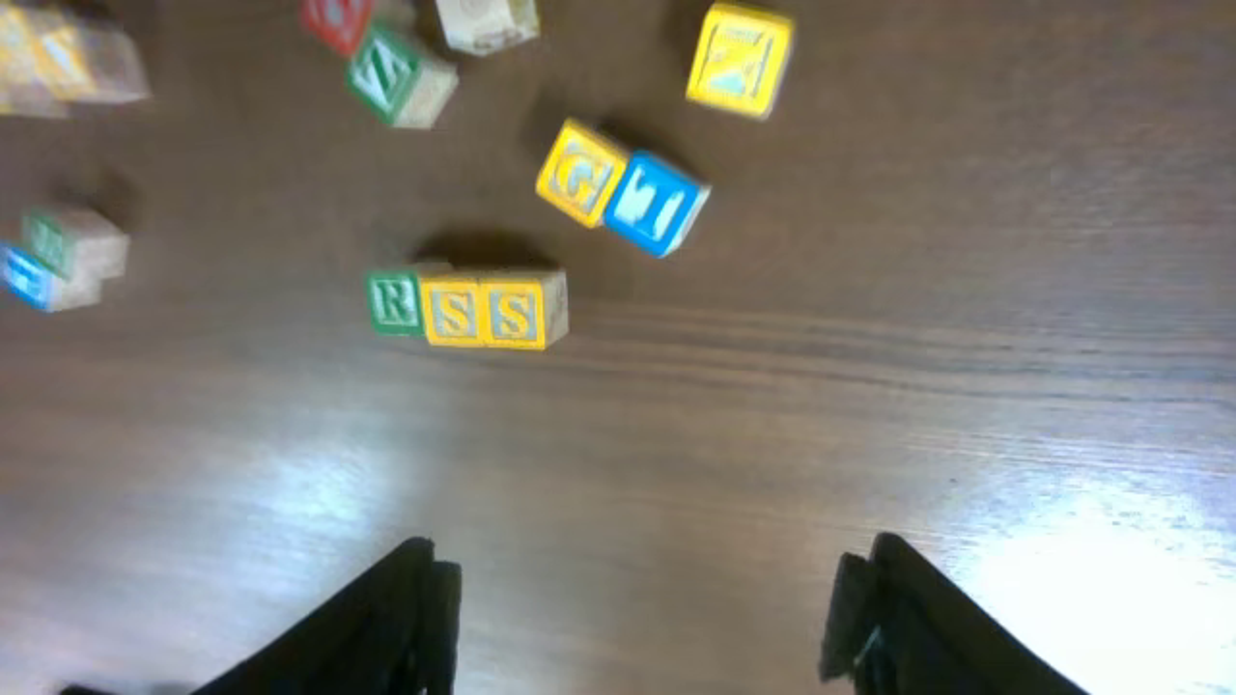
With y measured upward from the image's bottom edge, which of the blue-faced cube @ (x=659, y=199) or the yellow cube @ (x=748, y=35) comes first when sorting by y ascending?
the blue-faced cube
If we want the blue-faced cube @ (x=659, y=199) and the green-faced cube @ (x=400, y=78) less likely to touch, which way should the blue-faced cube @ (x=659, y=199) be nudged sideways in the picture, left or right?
right
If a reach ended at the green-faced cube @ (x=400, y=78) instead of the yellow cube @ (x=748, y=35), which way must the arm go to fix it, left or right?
right
